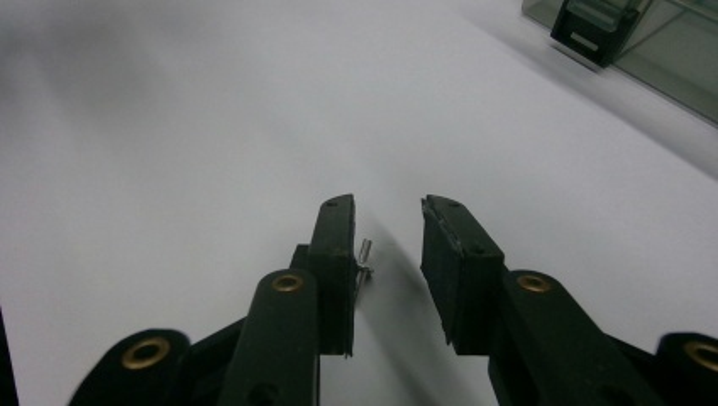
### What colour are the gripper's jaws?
The gripper's jaws are black.

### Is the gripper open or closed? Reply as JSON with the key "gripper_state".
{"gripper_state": "open"}

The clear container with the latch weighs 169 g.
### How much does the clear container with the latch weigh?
169 g

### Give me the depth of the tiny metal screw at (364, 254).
~12.1cm

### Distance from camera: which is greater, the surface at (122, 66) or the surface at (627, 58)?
the surface at (122, 66)

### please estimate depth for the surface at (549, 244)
~11.8cm

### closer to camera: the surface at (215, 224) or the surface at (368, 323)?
the surface at (368, 323)

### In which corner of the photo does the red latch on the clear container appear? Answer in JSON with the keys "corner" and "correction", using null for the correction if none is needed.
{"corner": "top right", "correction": "The latch is black, not red."}

